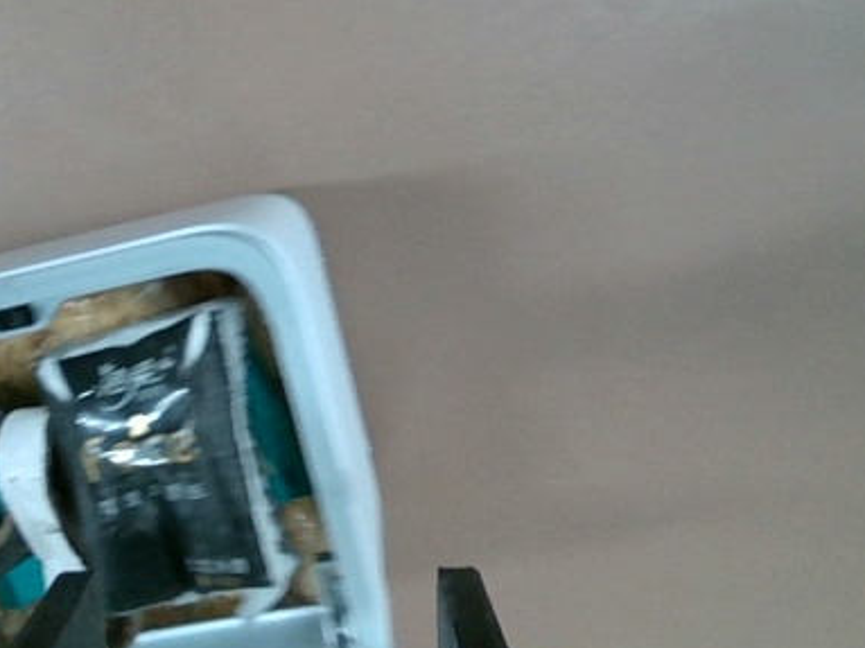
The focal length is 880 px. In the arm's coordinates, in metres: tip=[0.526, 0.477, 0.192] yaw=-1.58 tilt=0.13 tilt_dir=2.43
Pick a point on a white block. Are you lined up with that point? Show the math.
White block: at (30, 491)
Going straight down, the gripper lands at: (306, 455)
Gap right in the picture ~ -0.075 m
Gap up in the picture ~ -0.011 m
Picture right, in the arm's axes = (cos(yaw), sin(yaw)) = (cos(-1.58), sin(-1.58)) = (-0.009, -1.000)
Picture up, in the arm's axes = (-sin(yaw), cos(yaw)) = (1.000, -0.009)
Move = gap right * picture right + gap up * picture up = -0.075 * (-0.009, -1.000) + (-0.011) * (1.000, -0.009) = (-0.010, 0.075) m
Goal = tip + move = (0.526, 0.477) + (-0.010, 0.075) = (0.516, 0.552) m
Length of the move = sqrt((-0.010)**2 + 0.075**2) = 0.076 m
Lined up (within 0.02 m)? 0.076 >= 0.02, so no
